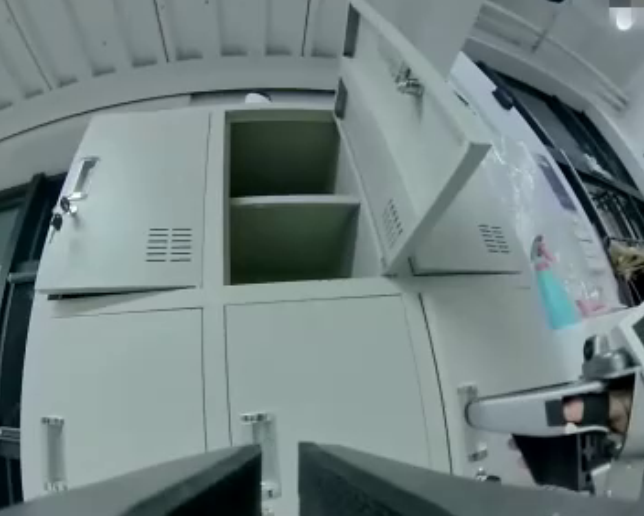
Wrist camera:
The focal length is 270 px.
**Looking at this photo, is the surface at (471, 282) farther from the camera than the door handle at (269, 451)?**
Yep.

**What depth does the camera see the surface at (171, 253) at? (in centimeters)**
36.6 cm.

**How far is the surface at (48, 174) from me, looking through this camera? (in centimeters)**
122.4 cm.

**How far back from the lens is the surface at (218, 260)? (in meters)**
0.382 m.

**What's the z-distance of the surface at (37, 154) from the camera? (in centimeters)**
112.0 cm.

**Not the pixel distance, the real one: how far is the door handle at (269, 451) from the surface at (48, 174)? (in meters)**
2.029 m.

